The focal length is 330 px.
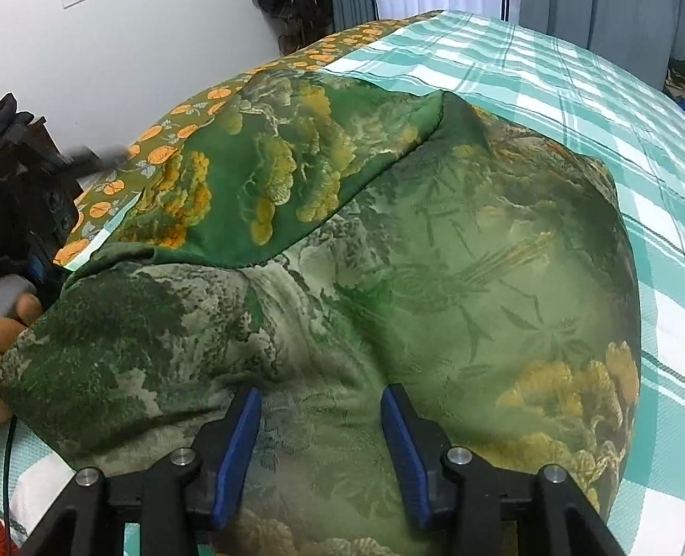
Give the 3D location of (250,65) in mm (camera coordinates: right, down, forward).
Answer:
(-576, -1427, 1829)

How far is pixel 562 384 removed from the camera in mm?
104

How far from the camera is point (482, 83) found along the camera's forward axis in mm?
434

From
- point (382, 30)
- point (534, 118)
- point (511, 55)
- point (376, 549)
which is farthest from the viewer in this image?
point (382, 30)

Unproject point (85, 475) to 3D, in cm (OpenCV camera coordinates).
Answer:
(-6.5, 5.0, 5.4)

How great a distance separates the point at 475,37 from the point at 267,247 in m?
0.954

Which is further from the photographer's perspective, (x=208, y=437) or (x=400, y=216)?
(x=400, y=216)

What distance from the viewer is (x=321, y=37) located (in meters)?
1.858

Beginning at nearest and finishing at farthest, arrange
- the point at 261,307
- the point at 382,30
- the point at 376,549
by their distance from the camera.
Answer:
1. the point at 376,549
2. the point at 261,307
3. the point at 382,30

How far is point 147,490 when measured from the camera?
5.6 centimetres

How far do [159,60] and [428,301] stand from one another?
6.276 ft

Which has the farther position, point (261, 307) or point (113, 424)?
point (261, 307)

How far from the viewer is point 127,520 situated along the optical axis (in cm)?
5.5

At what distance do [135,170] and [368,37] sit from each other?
62.8 centimetres

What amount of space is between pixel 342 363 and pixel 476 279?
66 mm

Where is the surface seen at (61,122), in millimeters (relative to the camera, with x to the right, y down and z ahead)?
(-1252, -750, 982)

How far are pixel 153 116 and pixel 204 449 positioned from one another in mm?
1938

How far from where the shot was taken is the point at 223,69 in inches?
66.09

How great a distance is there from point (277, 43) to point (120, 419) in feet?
8.202

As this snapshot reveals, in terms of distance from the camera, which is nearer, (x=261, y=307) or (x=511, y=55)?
(x=261, y=307)

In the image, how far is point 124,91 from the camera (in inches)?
47.59

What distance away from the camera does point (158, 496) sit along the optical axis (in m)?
0.055

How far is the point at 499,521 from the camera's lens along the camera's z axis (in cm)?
5.0
